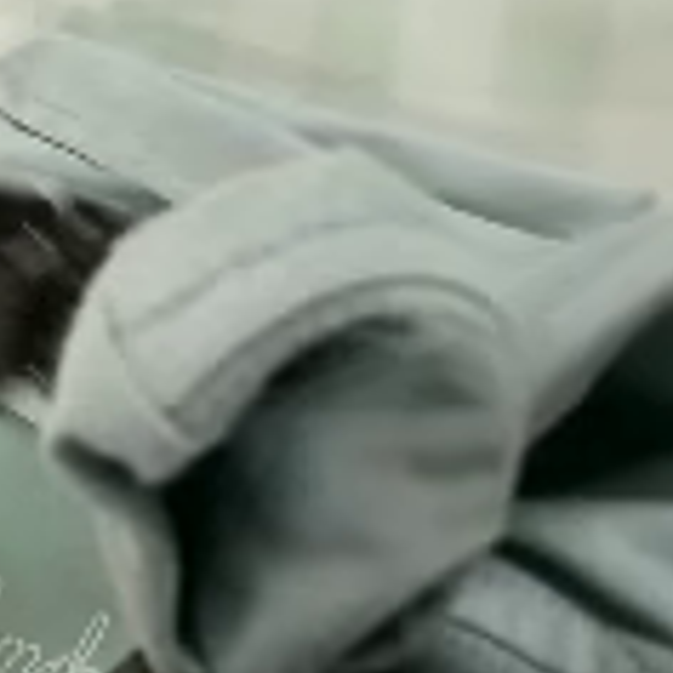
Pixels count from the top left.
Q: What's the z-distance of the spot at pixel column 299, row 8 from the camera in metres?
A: Around 0.512 m
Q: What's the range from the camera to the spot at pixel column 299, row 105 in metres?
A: Around 0.507 m
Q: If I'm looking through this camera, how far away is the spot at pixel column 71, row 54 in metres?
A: Around 0.572 m
